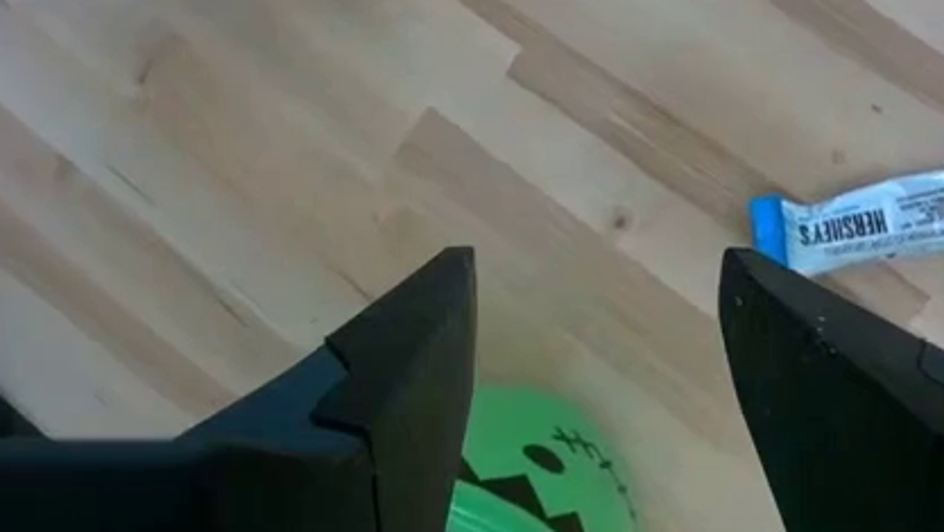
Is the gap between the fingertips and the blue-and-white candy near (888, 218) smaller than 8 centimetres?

No

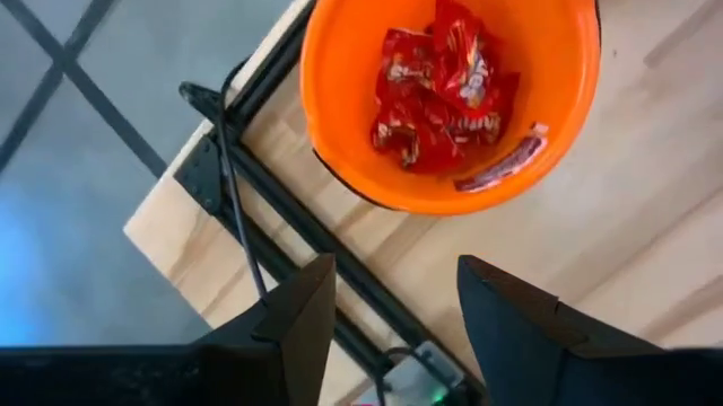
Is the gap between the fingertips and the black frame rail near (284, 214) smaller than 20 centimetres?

No

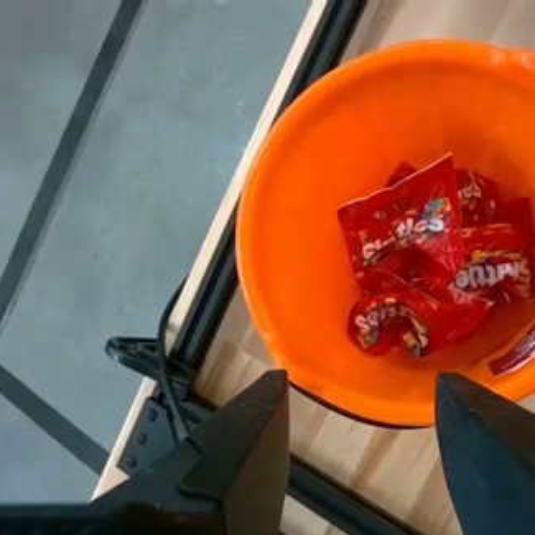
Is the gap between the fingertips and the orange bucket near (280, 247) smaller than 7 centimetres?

No

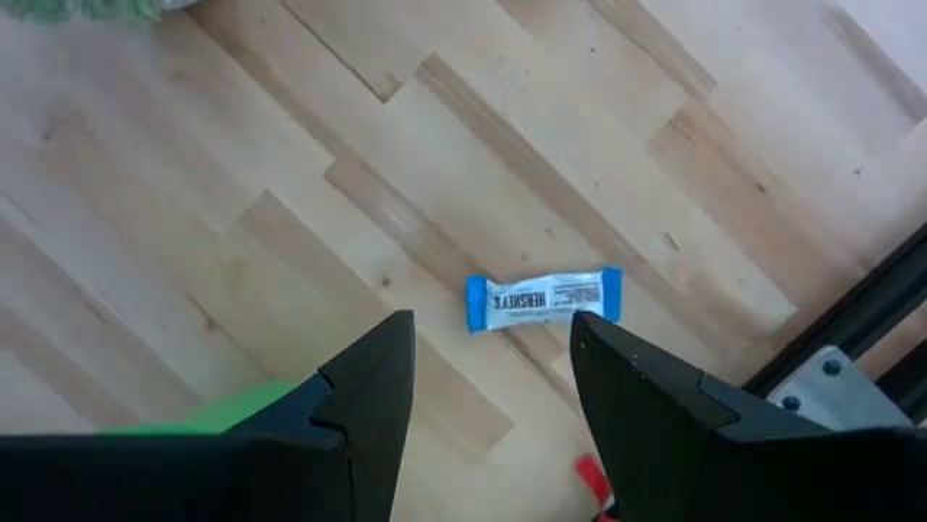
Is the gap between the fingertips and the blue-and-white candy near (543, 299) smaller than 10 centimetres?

No

